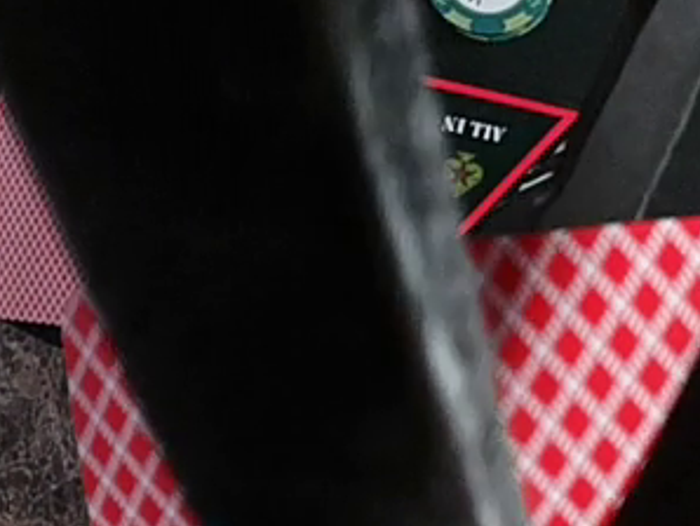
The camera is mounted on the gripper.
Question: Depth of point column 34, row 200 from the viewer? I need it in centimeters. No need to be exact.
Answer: 28 cm

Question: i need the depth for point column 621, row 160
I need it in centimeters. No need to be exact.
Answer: 9 cm

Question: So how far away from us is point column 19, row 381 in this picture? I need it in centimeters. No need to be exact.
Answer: 28 cm

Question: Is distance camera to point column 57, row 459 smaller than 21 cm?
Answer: nope

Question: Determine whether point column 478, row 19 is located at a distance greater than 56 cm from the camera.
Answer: nope

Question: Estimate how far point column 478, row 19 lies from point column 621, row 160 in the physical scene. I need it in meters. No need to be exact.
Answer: 0.16 m

